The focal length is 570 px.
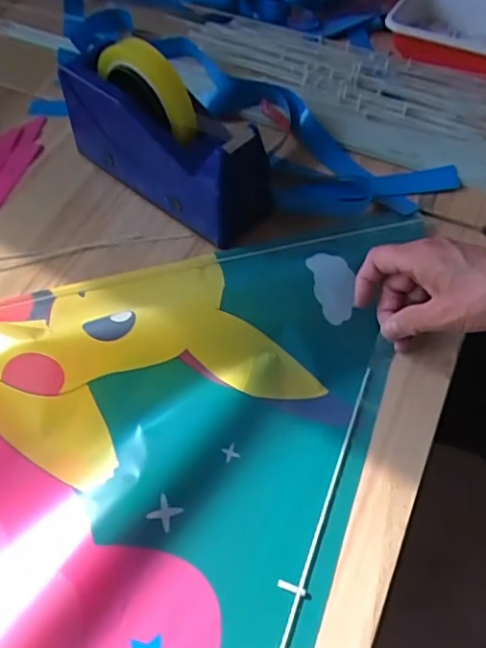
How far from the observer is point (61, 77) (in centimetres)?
52.3

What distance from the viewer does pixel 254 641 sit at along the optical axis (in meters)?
0.341

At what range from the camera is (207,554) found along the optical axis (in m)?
0.366

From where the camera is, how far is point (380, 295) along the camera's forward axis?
17.45 inches

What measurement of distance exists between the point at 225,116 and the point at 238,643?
52.5 centimetres

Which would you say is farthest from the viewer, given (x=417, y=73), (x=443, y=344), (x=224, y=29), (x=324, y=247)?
(x=224, y=29)

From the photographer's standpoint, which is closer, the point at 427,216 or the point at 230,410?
the point at 230,410

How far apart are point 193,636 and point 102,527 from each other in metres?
0.085

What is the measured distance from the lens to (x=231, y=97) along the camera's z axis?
0.623 m

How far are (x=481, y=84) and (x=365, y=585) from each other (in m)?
0.569

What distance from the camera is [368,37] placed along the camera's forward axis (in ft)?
2.376

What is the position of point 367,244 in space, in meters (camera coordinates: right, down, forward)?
(0.111, -0.071, 0.514)

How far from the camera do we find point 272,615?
1.142 ft

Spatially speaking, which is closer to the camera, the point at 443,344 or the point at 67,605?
the point at 67,605

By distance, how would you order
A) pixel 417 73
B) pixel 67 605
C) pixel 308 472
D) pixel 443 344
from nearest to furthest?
1. pixel 67 605
2. pixel 308 472
3. pixel 443 344
4. pixel 417 73

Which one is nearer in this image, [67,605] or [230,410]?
[67,605]

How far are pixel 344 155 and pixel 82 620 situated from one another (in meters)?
0.464

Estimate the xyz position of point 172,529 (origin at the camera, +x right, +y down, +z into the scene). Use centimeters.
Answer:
(-4.6, 13.3, 37.0)

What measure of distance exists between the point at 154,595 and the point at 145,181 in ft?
1.135

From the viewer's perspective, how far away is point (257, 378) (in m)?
0.428

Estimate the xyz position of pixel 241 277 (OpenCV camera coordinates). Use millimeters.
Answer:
(-1, -37, 467)

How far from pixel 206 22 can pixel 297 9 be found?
0.384 feet

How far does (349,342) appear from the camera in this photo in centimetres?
44.3
